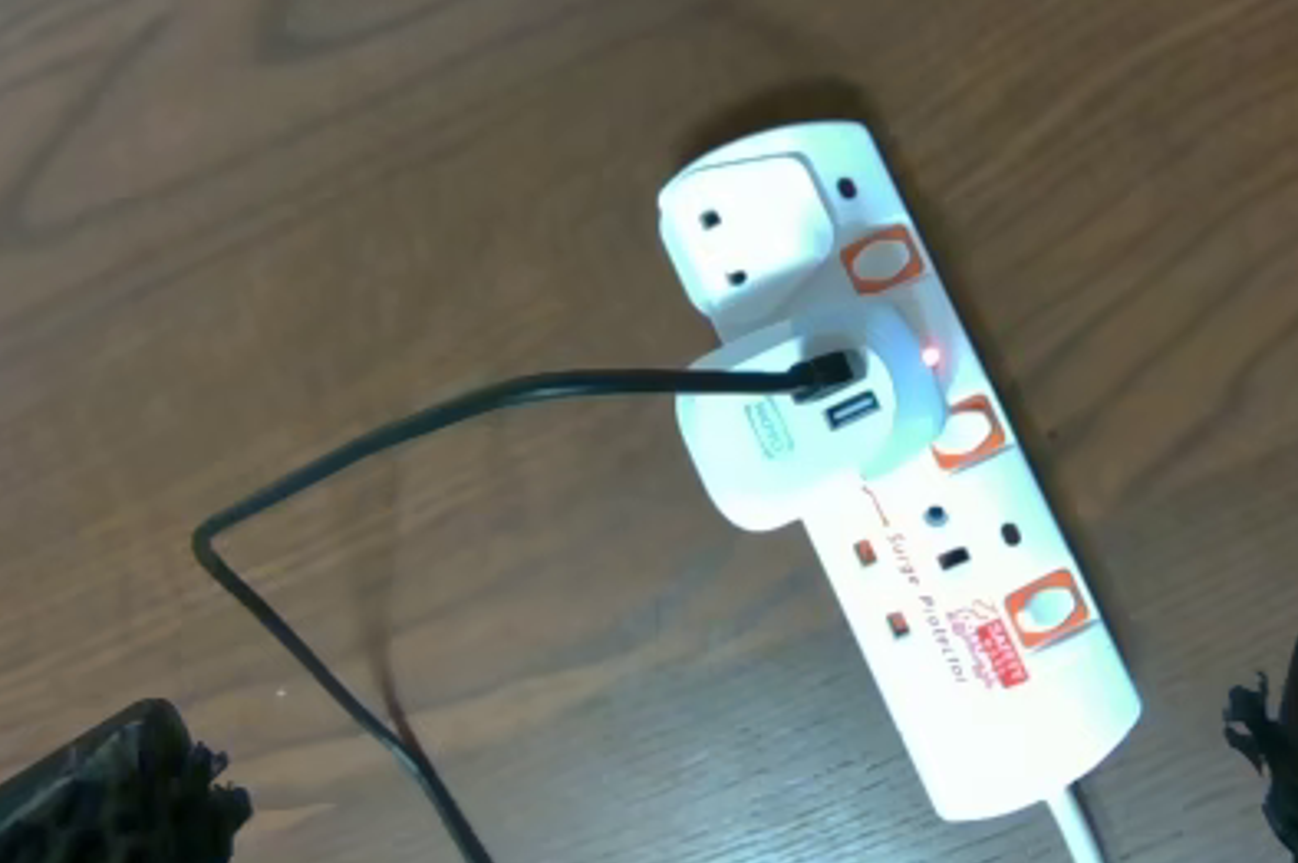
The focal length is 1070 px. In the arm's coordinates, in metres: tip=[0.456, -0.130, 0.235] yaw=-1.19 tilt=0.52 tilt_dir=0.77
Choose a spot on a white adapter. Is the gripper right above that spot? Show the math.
White adapter: pixel (881, 462)
Going straight down, the gripper lands at: (865, 526)
Error right in the picture ≈ 0.007 m
Error up in the picture ≈ 0.019 m
Picture right, in the arm's axes = (cos(yaw), sin(yaw)) = (cos(-1.19), sin(-1.19)) = (0.372, -0.928)
Picture up, in the arm's axes = (-sin(yaw), cos(yaw)) = (0.928, 0.372)
Move = error right * picture right + error up * picture up = 0.007 * (0.372, -0.928) + 0.019 * (0.928, 0.372) = (0.020, 0.001) m
New position = tip + move = (0.456, -0.130) + (0.020, 0.001) = (0.476, -0.129) m
Distance to move = sqrt(0.020^2 + 0.001^2) = 0.02002 m
Lined up (within 0.02 m)? 0.02002 >= 0.02, so no
